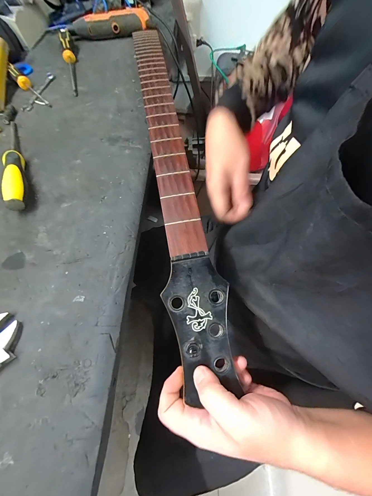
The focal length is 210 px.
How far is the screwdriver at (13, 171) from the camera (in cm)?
36.1
